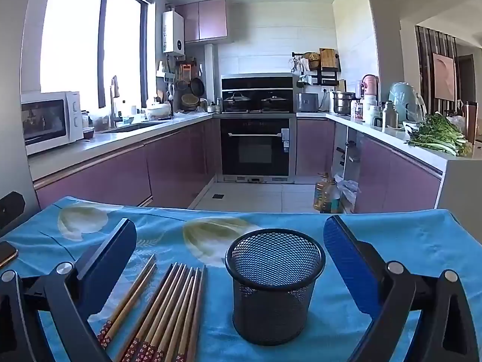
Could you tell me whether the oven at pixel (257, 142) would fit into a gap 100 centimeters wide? yes
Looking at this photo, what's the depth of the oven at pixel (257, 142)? roughly 253.4 centimeters
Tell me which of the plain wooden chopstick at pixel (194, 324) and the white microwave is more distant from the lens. the white microwave
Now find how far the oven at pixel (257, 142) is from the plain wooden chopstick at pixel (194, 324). roughly 238.2 centimeters
